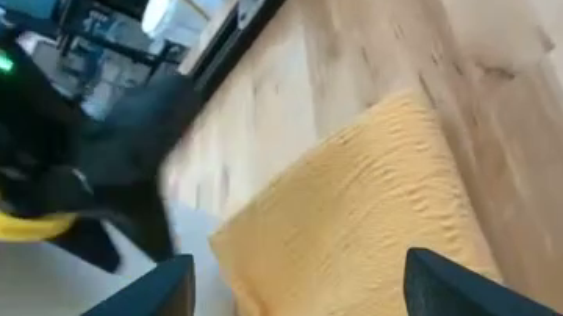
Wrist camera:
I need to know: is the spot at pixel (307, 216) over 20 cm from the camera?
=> yep
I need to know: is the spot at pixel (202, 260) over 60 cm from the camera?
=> nope
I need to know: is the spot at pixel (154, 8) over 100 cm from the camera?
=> yep
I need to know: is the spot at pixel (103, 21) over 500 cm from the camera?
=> nope
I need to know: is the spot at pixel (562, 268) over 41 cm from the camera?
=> nope
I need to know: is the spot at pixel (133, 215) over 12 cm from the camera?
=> yep
